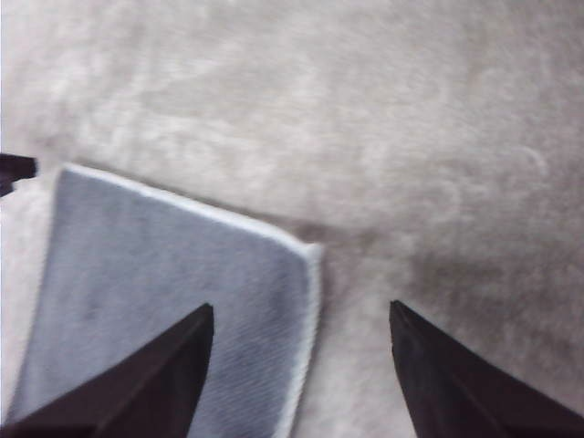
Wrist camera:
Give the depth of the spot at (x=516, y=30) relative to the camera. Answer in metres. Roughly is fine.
0.12

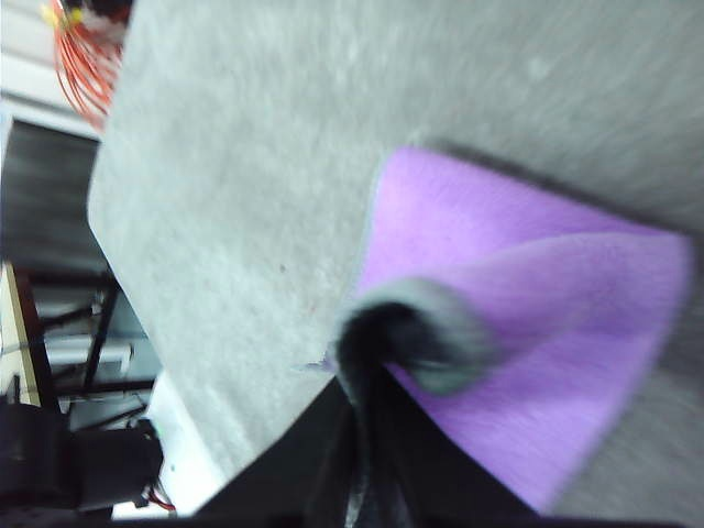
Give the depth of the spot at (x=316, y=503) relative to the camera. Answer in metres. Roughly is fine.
0.07

